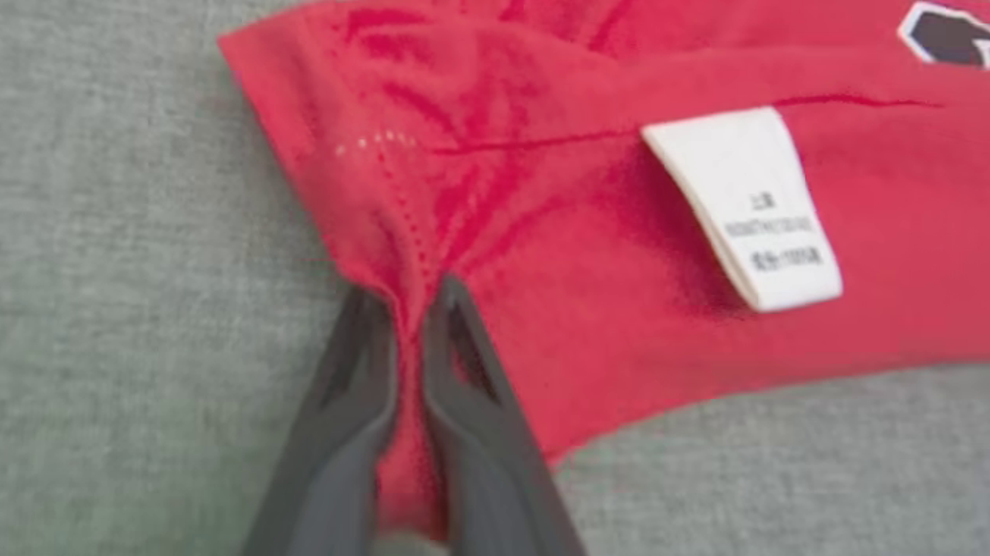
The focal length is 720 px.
> How long do you think the white care label is?
~3.3 centimetres
> How much distance separates the camera from the white care label?
~11.1 centimetres
